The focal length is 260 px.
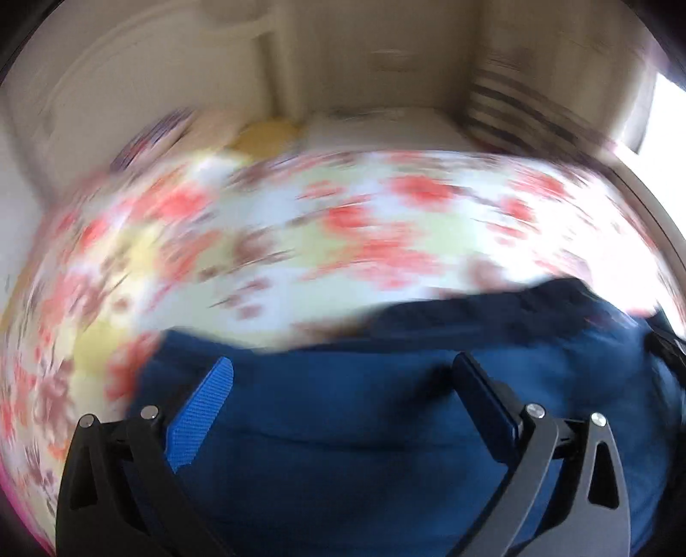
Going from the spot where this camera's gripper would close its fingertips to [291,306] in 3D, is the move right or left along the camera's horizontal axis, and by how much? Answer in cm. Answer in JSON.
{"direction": "left", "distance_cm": 3.7}

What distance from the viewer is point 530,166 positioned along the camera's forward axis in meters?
0.310

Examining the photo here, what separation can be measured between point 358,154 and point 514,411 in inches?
13.15

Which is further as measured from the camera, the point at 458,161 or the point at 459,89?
the point at 459,89

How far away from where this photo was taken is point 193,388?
0.254 feet

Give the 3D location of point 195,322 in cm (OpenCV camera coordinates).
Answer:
(-11.9, 3.3, 19.0)

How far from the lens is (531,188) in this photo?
274 mm

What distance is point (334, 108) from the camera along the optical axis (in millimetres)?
861

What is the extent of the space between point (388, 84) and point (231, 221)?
0.926 metres

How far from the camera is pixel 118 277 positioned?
197 mm

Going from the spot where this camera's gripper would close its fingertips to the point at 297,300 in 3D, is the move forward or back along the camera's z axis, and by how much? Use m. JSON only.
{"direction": "forward", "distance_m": 0.066}

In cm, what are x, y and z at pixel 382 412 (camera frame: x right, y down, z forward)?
(1.8, 5.8, 10.6)

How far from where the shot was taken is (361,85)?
2.614 feet

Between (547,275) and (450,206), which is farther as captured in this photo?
(450,206)

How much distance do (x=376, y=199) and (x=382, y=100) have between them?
0.866 meters

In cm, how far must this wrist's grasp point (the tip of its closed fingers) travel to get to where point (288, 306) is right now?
7.6

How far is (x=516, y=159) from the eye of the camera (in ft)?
1.056

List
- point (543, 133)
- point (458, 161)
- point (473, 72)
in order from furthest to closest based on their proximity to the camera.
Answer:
1. point (473, 72)
2. point (543, 133)
3. point (458, 161)

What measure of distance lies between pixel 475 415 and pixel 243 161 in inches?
15.50

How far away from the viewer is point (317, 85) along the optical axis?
0.785 meters

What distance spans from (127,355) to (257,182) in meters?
0.242

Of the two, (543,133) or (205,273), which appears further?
(543,133)

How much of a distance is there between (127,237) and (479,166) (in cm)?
44.7

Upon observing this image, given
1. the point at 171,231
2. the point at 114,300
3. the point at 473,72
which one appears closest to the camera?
the point at 114,300

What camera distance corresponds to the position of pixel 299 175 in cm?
29.8

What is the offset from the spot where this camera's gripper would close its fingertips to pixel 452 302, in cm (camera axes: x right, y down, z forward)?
(7.3, -2.1, 3.3)

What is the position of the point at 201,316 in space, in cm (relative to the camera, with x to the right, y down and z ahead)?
(-11.5, 2.8, 19.4)
